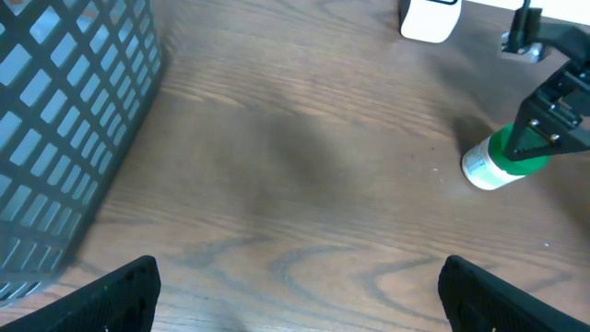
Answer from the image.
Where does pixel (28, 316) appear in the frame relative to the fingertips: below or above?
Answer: below
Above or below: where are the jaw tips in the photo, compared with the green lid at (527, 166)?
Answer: below
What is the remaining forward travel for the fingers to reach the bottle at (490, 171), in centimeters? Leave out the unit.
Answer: 28.0
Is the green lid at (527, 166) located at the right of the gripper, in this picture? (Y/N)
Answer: Y
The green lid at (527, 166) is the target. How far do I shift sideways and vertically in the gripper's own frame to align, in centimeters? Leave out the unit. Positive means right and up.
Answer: 28.1, -8.7
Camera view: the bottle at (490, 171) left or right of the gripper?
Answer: right
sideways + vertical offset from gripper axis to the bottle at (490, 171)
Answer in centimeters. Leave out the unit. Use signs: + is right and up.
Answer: 25.5, -10.6
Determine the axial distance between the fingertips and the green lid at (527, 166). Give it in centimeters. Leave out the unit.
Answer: 25.5
